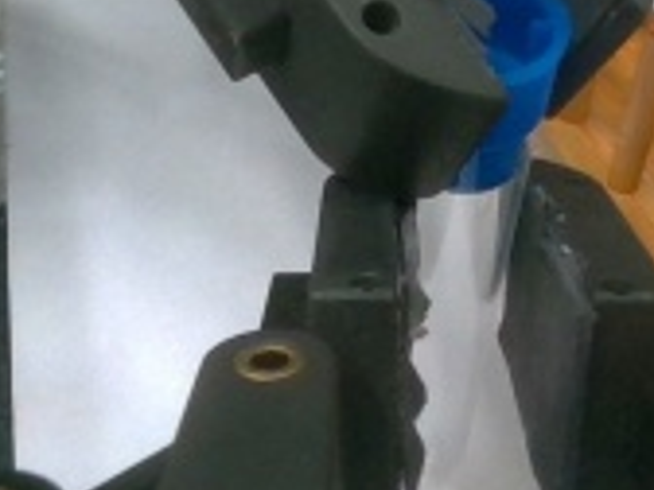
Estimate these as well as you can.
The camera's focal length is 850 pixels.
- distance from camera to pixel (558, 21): 2.8 inches.
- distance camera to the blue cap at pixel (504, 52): 2.8 inches.
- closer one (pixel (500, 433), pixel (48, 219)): Pixel (500, 433).
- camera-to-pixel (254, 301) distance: 10.0 inches.
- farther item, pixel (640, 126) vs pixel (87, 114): Pixel (87, 114).
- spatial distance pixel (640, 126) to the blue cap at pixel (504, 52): 6.9 inches.
